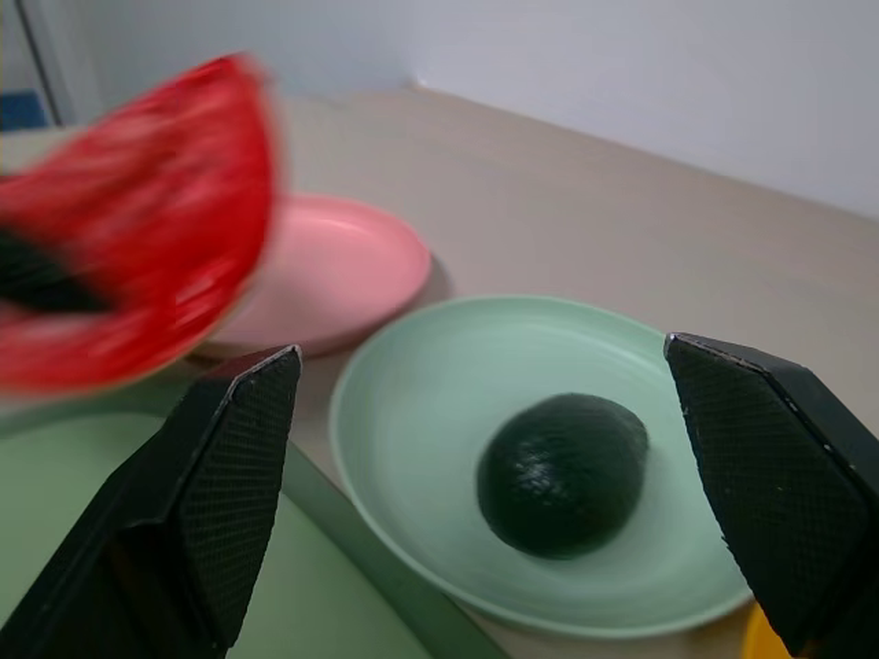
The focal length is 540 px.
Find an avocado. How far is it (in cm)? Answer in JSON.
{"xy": [563, 472], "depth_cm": 18.7}
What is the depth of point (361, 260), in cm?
37.0
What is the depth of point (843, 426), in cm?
6.5
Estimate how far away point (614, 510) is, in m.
0.189
